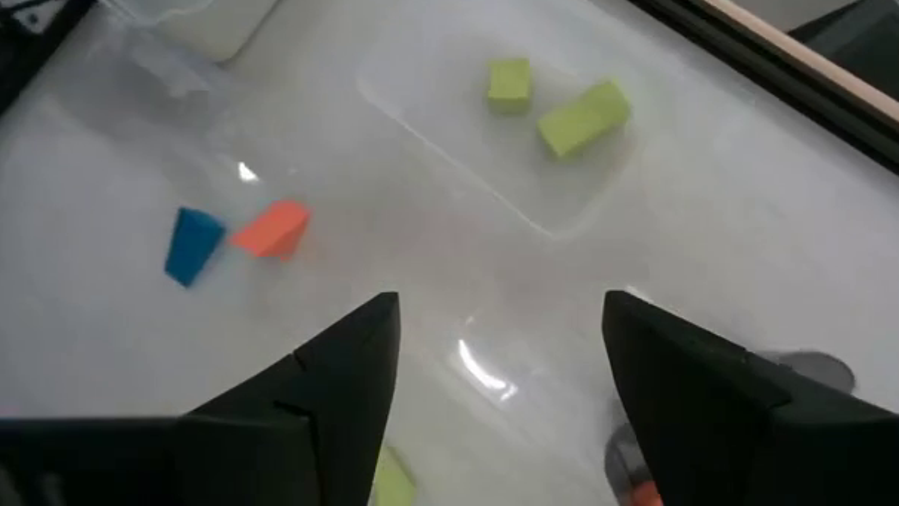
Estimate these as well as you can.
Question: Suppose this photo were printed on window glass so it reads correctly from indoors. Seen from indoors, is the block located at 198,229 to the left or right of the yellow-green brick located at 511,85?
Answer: left

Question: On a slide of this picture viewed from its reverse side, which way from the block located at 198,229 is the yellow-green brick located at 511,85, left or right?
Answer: left

